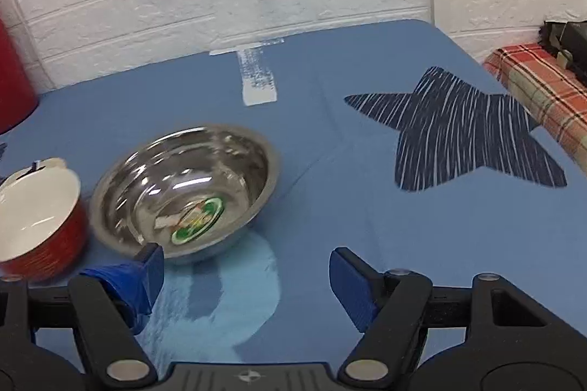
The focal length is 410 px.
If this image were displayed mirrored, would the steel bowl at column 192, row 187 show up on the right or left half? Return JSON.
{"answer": "right"}
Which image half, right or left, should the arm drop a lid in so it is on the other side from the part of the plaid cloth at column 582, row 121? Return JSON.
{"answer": "left"}
